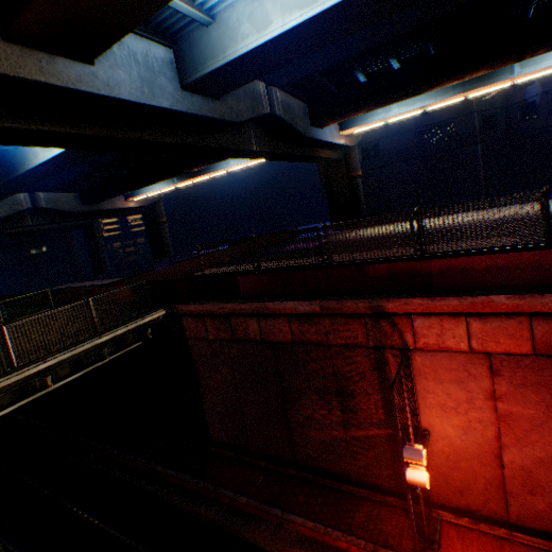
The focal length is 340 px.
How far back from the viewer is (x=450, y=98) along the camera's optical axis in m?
21.7

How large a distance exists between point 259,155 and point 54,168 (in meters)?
11.5

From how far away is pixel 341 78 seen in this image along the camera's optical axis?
18.5m

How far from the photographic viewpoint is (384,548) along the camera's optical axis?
9347mm

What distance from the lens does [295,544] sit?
9.81 m

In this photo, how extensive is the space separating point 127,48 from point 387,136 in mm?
34275

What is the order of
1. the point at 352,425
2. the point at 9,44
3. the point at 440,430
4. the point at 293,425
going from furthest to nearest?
the point at 293,425
the point at 352,425
the point at 440,430
the point at 9,44

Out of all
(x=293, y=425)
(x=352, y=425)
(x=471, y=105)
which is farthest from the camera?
(x=471, y=105)

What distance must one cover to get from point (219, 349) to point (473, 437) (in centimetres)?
818

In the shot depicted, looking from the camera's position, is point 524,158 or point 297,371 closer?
point 297,371

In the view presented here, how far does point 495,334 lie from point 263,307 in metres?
6.15

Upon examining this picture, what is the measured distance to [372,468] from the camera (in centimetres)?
1089

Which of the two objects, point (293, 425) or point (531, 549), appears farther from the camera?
point (293, 425)

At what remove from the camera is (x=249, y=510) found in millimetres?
11107

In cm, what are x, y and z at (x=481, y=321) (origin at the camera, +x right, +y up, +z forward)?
(476, -104, 835)

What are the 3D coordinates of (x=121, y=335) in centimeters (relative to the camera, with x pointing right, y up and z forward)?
(-564, -217, 1206)

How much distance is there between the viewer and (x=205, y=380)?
13.7 meters

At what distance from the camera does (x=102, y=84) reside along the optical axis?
8.74m

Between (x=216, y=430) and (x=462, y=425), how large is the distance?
9078 millimetres

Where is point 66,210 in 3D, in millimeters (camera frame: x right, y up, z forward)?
(-21178, 6579, 32549)

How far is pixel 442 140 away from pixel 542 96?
8.36 meters

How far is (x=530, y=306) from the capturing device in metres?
7.68

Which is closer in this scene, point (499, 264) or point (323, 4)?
point (499, 264)
